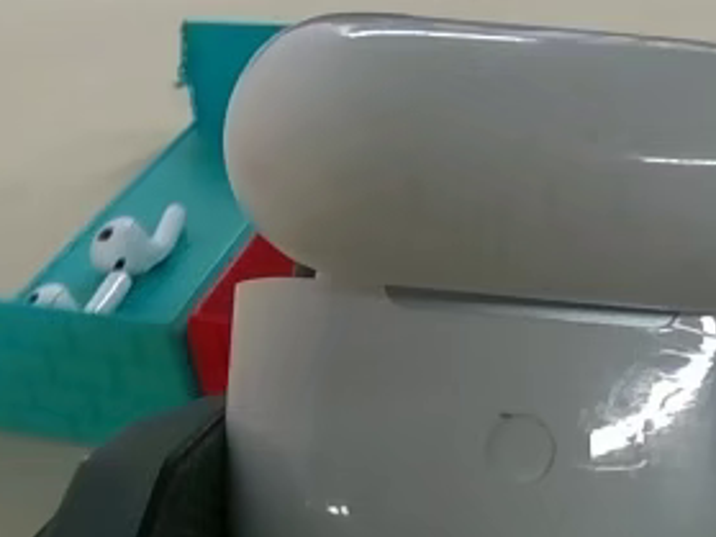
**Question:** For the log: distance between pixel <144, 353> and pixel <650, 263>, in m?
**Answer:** Around 0.150 metres.

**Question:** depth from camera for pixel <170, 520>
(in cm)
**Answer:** Roughly 7.8 centimetres.

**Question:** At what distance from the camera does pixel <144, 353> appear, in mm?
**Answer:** I'd estimate 214 millimetres.

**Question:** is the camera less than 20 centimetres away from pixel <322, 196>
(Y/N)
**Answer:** Y

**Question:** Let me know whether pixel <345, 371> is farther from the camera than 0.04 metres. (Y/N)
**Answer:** Y

